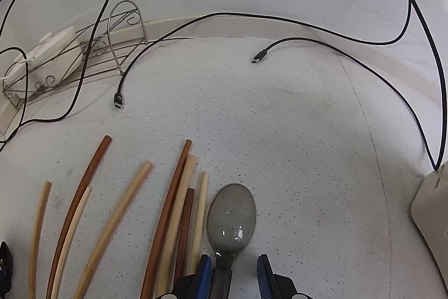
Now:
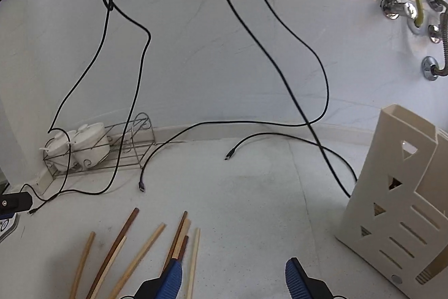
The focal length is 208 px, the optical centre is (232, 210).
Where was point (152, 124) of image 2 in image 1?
[143, 18]
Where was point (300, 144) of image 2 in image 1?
[356, 67]
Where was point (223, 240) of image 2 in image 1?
[256, 200]
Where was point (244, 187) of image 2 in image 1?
[287, 107]
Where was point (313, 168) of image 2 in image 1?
[377, 103]
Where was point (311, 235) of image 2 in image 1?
[384, 208]
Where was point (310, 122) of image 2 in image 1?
[368, 44]
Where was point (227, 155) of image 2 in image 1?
[254, 57]
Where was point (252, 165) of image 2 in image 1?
[295, 76]
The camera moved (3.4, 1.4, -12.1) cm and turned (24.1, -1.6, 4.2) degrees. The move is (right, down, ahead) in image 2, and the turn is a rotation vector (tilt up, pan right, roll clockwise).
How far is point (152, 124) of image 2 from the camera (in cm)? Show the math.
In image 1: (143, 18)
Lens distortion: too large to triangulate
Estimated depth ~ 41.5 cm
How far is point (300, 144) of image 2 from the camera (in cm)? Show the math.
In image 1: (356, 67)
Lens distortion: too large to triangulate
Estimated depth ~ 39.6 cm
